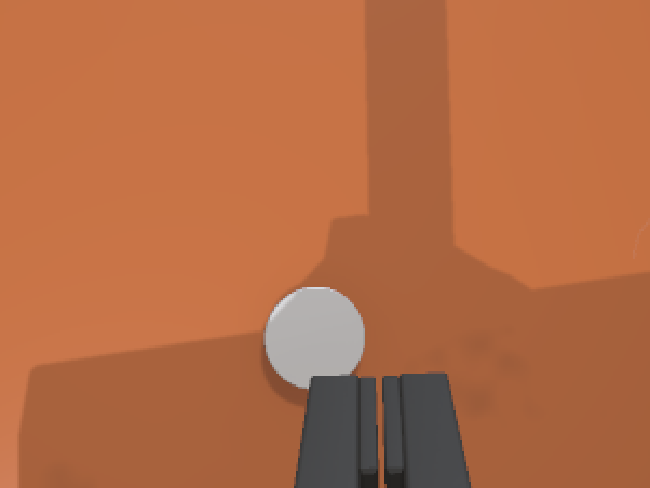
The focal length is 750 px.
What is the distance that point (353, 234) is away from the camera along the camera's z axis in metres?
0.152

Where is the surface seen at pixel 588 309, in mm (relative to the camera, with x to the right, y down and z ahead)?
(56, 14, 158)

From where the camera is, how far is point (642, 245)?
16.0 cm

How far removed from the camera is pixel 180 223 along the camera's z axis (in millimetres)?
148

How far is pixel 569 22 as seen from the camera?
0.532 ft

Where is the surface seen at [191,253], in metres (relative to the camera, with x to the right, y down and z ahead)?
(-0.026, 0.002, 0.148)

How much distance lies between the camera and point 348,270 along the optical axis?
0.497ft

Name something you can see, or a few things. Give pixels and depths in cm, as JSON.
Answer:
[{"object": "coin", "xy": [314, 335], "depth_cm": 14.8}]

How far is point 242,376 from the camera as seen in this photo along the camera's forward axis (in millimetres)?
147

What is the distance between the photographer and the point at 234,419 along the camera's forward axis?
0.147m

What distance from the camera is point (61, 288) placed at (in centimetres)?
14.4
